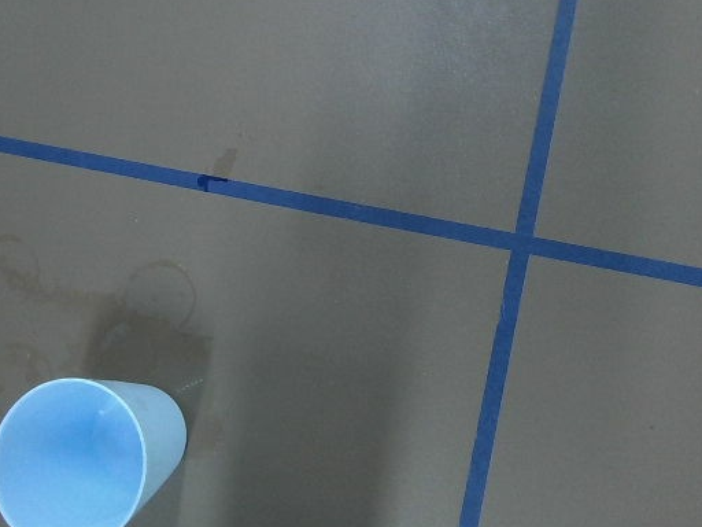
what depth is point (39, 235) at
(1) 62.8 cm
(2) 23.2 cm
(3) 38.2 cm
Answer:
3
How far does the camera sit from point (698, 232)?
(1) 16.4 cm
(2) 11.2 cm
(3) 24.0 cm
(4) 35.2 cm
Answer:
4
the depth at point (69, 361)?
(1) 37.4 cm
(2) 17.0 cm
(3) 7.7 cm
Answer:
1
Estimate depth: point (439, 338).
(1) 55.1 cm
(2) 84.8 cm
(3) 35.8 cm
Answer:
3
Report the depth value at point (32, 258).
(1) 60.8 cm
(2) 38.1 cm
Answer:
2
